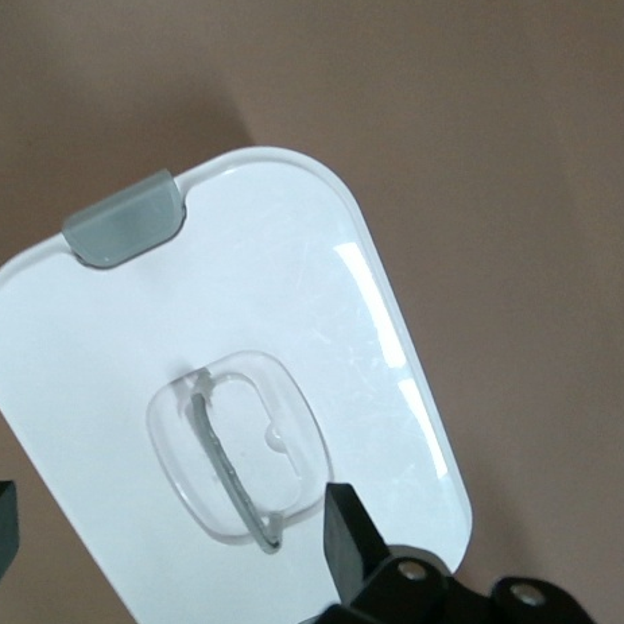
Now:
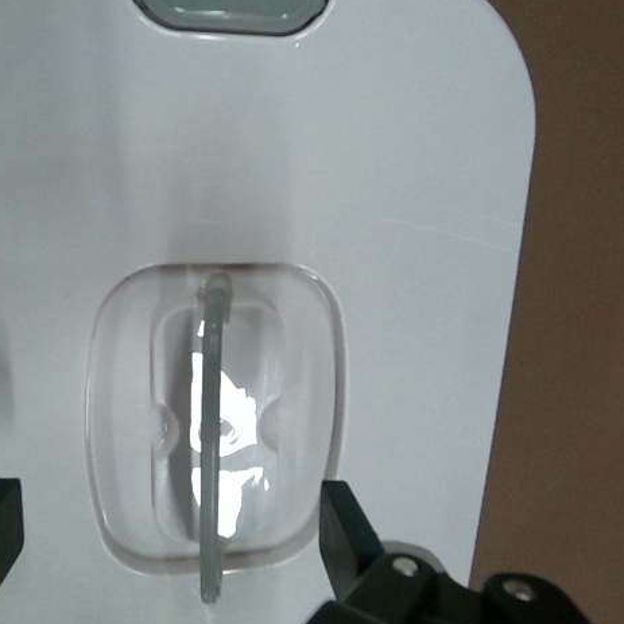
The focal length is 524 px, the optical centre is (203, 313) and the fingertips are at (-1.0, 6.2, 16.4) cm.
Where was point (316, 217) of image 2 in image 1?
[240, 320]
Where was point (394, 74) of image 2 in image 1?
[245, 224]
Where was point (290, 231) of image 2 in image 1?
[229, 334]
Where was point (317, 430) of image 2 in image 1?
[305, 429]
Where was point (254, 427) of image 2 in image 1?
[265, 445]
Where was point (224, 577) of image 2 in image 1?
[285, 533]
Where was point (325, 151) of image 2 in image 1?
[226, 285]
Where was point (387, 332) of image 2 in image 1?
[318, 359]
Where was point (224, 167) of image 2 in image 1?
[174, 321]
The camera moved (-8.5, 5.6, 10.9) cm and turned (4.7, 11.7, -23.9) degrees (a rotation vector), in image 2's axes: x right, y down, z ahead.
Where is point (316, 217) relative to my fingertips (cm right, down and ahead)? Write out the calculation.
Match in image 1: (240, 320)
Lens distortion: small
With the camera's turn undone = (240, 320) rotated by (-4.7, -11.7, 23.9) degrees = (120, 355)
Shift in x = 120 - 316 = -196 px
Pixels from centre = 120 - 203 = -83 px
Depth = (focal length × move right - pixels from centre × move ahead) / shift = (524 × (-8.5) - (-83) × 10.9) / (-196) = (-4454 - (-904.7)) / (-196) = -3549.3 / (-196) = 18.1 cm
Right of the camera = (x - centre x) × depth / focal length = (316 - 203) × 18.1 / 524 = 3.9 cm
Down from the camera = (y - centre y) × depth / focal length = (217 - 313) × 18.1 / 524 = -3.3 cm
Offset = (right, down, depth) - fingertips = (3.9, -3.3, 18.1) - (-1.0, 6.2, 16.4) = (4.9, -9.5, 1.7) cm
Would closing now pinch that exact spot? no
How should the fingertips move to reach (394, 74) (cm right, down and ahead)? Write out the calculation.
Match in image 1: (245, 224)
Lens distortion: small
With the camera's turn undone = (245, 224) rotated by (-4.7, -11.7, 23.9) degrees = (164, 269)
Shift in x = 164 - 394 = -230 px
Pixels from centre = 164 - 203 = -39 px
Depth = (focal length × move right - pixels from centre × move ahead) / shift = (524 × (-8.5) - (-39) × 10.9) / (-230) = (-4454 - (-425.1)) / (-230) = -4028.9 / (-230) = 17.5 cm
Right of the camera = (x - centre x) × depth / focal length = (394 - 203) × 17.5 / 524 = 6.4 cm
Down from the camera = (y - centre y) × depth / focal length = (74 - 313) × 17.5 / 524 = -8.0 cm
Offset = (right, down, depth) - fingertips = (6.4, -8.0, 17.5) - (-1.0, 6.2, 16.4) = (7.4, -14.2, 1.1) cm
Would closing now pinch that exact spot? no
